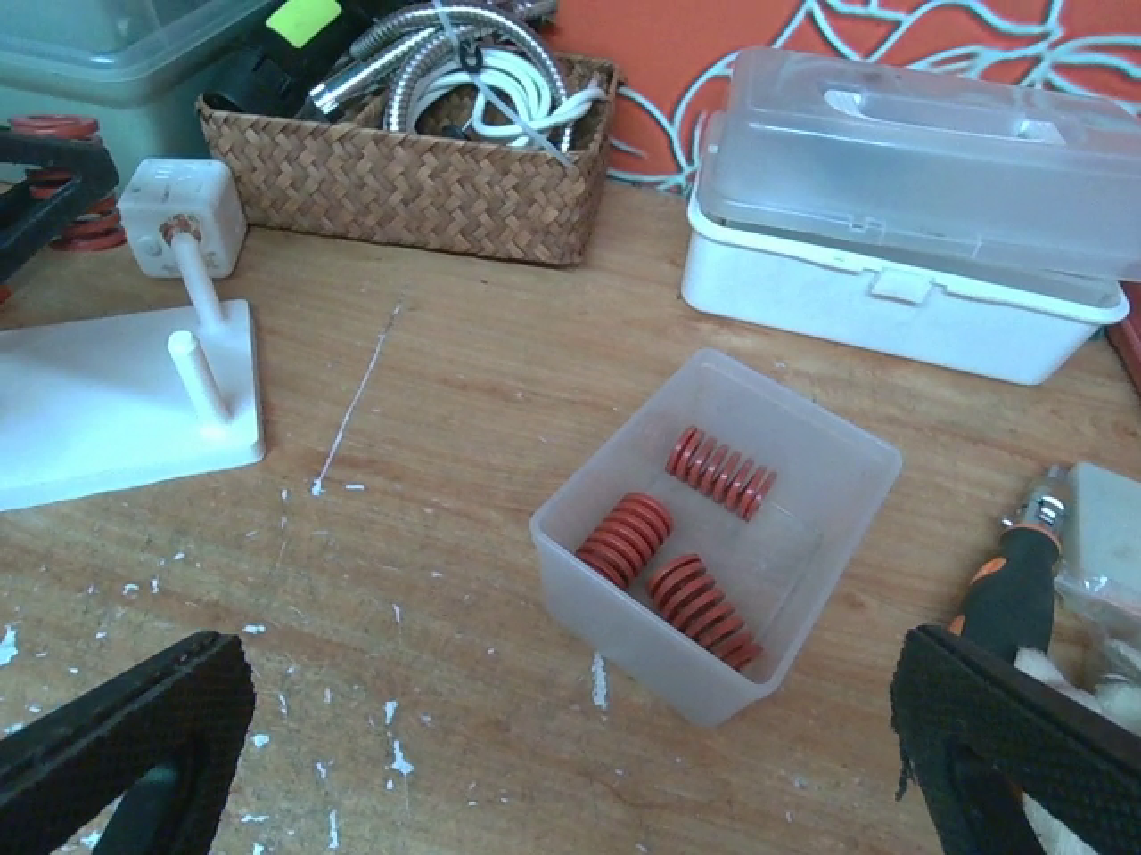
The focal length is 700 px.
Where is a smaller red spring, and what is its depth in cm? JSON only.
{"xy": [699, 462], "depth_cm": 35.7}
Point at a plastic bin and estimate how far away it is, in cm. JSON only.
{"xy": [778, 561], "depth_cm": 35.2}
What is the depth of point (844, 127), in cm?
38.1
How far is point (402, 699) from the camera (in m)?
0.29
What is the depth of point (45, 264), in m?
0.45
